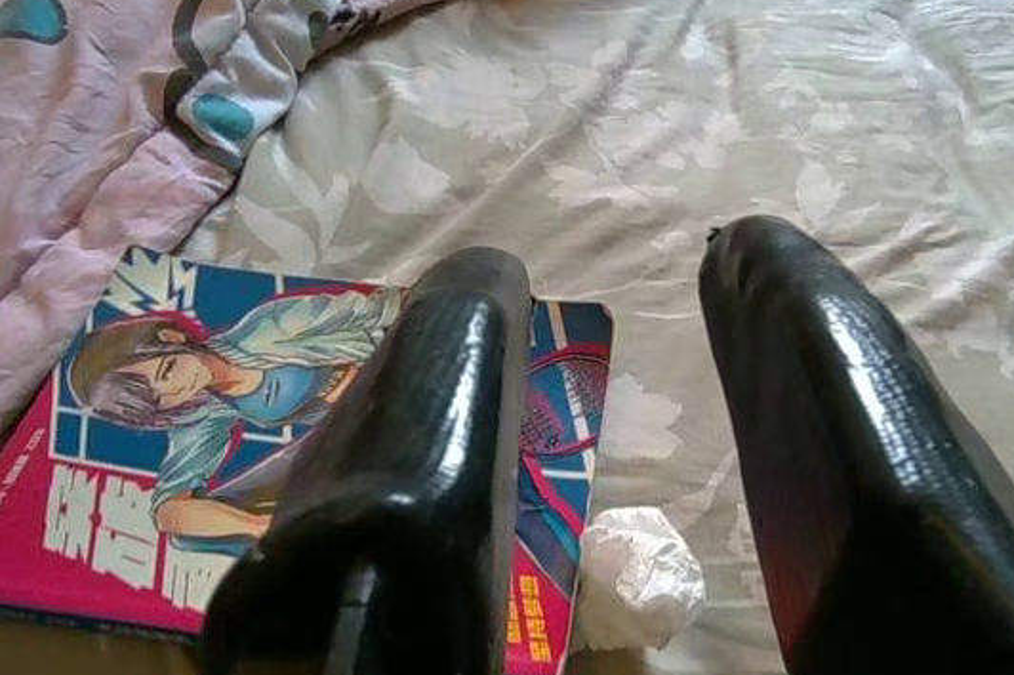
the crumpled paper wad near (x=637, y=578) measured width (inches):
1.6
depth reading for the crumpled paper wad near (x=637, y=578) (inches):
8.9
